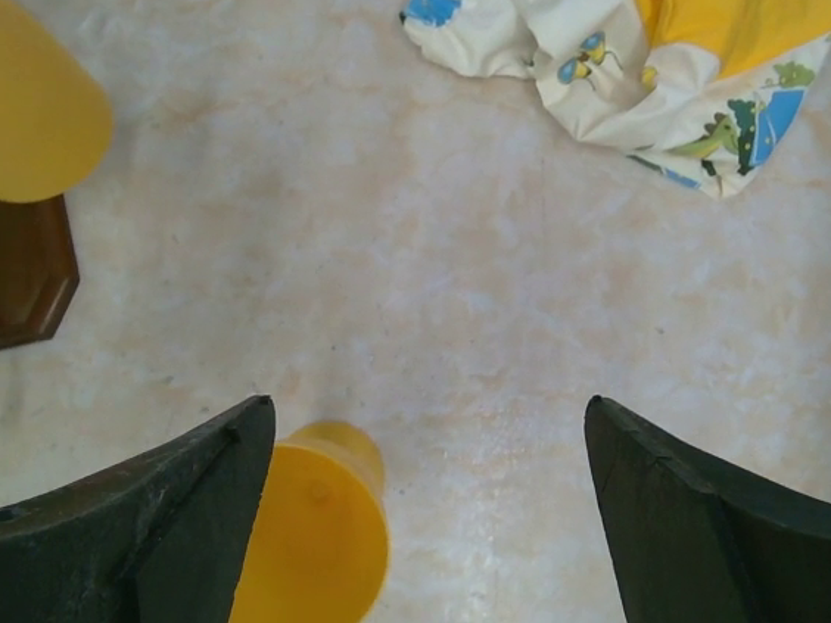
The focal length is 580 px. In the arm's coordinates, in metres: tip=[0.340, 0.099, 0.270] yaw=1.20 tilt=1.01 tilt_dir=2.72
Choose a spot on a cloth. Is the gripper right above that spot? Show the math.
Cloth: pixel (682, 67)
Where the gripper would land: (401, 400)
Offset right in the picture ≈ 0.167 m
Offset up in the picture ≈ 0.207 m
Picture right, in the arm's axes = (cos(yaw), sin(yaw)) = (cos(1.20), sin(1.20)) = (0.362, 0.932)
Picture up, in the arm's axes = (-sin(yaw), cos(yaw)) = (-0.932, 0.362)
Move = offset right × picture right + offset up × picture up = 0.167 × (0.362, 0.932) + 0.207 × (-0.932, 0.362) = (-0.132, 0.231) m
New position = tip + move = (0.340, 0.099) + (-0.132, 0.231) = (0.208, 0.330) m
Length of the move = √((-0.132)² + 0.231²) = 0.266 m
Lined up (within 0.02 m)? 0.266 ≥ 0.02, so no
